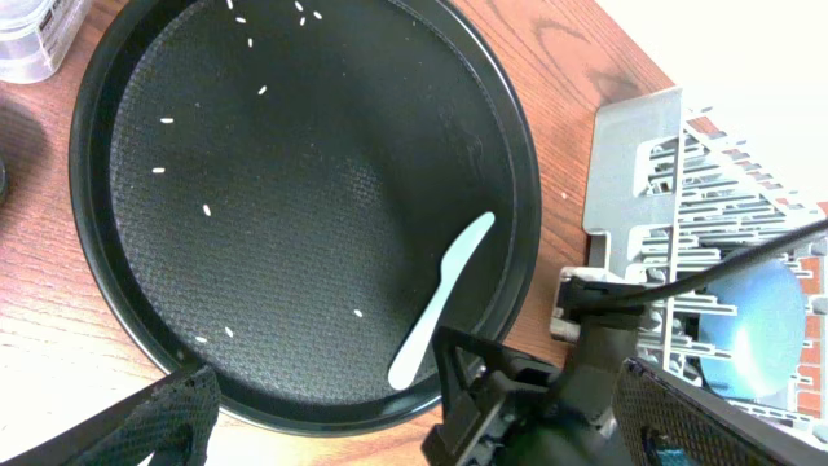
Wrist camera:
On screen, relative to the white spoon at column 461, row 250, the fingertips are lower.
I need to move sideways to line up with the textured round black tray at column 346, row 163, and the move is 5.4 cm to the left.
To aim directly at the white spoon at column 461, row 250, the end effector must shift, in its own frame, down.
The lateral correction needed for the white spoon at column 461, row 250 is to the right.
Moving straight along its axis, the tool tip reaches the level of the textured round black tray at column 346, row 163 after 24.1 cm.
